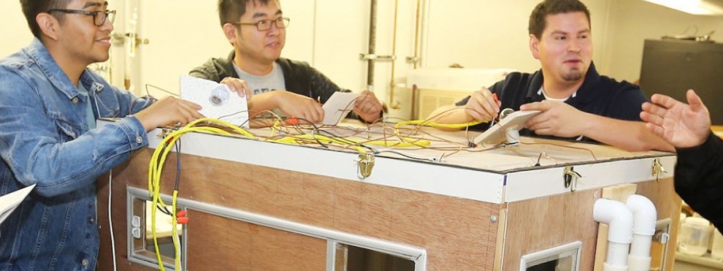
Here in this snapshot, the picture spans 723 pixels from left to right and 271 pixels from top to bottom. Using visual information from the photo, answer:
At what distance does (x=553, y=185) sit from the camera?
1033 millimetres

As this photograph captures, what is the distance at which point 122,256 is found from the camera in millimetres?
1492

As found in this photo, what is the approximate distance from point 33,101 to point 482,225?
0.97m

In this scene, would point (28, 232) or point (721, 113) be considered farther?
point (721, 113)

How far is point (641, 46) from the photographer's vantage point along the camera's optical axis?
7.73m

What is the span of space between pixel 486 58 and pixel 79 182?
506 cm

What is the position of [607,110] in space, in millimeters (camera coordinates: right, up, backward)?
(745, 77, -1903)

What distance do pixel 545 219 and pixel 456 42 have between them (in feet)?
15.0

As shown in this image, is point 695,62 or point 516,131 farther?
point 695,62

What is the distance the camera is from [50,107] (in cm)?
137

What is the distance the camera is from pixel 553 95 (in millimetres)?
2018

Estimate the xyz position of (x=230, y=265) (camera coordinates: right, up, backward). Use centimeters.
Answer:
(-26, -25, -127)

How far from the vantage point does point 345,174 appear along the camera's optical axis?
1.08 meters

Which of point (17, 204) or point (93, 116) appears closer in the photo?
point (17, 204)

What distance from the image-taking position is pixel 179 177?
1.33 metres

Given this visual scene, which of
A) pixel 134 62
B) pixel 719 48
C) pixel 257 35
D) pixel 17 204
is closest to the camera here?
pixel 17 204

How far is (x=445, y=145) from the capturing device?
4.09 ft

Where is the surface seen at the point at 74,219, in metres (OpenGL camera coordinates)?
(-0.63, -0.18, -1.42)

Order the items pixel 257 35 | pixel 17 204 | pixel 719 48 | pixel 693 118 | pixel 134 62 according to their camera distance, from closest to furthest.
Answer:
pixel 17 204 → pixel 693 118 → pixel 257 35 → pixel 134 62 → pixel 719 48

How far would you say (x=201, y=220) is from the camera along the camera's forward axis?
4.28 ft

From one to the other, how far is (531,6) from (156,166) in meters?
5.66

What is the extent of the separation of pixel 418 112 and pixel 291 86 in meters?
2.34

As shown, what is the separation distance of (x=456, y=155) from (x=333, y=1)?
3317 millimetres
